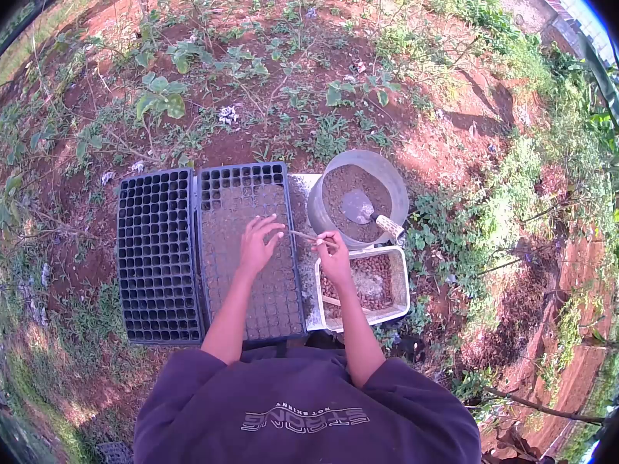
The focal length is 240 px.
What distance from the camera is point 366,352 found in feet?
1.338

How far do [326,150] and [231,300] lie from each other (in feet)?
4.276

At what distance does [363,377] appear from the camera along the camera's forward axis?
382 mm

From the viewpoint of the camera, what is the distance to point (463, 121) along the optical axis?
2.114 m

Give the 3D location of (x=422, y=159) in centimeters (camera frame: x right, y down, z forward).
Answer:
(99.4, -63.2, 184.4)

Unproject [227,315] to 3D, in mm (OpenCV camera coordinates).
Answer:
(-154, 158, 408)

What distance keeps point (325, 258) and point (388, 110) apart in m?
1.826

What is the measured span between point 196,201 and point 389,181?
1.868 ft

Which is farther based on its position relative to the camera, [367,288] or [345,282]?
[367,288]

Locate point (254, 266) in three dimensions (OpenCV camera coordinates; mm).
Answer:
(-122, 77, 514)

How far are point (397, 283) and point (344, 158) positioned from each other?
0.426m

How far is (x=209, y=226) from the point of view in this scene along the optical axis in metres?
0.639

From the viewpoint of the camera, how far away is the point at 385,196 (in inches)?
26.46

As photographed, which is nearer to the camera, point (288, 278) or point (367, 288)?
point (288, 278)

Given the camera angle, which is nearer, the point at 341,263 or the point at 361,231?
the point at 341,263

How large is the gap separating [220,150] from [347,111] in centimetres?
99.0

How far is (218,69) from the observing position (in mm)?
580

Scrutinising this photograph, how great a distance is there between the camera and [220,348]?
13.97 inches

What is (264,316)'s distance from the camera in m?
0.626

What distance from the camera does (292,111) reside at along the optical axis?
1.623m

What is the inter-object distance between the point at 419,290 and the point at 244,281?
1333mm
